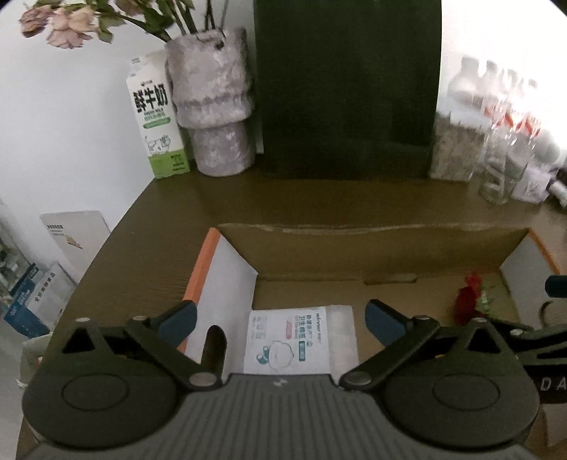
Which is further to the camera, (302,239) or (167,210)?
(167,210)

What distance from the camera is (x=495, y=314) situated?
19.8 centimetres

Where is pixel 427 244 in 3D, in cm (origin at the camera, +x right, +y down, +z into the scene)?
(13.4, 0.7, 21.5)

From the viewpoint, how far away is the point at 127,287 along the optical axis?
0.893 ft

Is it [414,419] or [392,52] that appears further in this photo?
[392,52]

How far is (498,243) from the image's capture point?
0.21m

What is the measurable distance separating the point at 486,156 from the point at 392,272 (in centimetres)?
31.3

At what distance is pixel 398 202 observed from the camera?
352mm

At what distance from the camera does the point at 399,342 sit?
7.5 cm

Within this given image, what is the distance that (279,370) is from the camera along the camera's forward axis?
0.512ft

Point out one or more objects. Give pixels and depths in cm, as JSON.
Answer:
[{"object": "metal clip", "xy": [468, 301], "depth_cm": 18.3}, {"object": "milk carton", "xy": [158, 117], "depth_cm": 37.9}, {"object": "dark green bag", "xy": [347, 88], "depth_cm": 30.9}, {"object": "open cardboard box", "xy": [372, 255], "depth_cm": 23.0}]

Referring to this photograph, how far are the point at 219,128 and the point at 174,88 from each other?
0.328ft

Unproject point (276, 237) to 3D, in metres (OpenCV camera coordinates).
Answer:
(-0.004, 0.001, 0.226)

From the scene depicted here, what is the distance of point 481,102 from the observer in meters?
0.32

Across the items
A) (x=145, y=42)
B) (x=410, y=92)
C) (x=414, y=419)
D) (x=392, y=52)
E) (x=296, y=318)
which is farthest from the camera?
(x=145, y=42)

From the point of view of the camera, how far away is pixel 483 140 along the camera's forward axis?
31.7 centimetres

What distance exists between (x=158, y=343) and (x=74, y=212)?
0.92m

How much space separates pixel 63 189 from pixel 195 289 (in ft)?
2.69
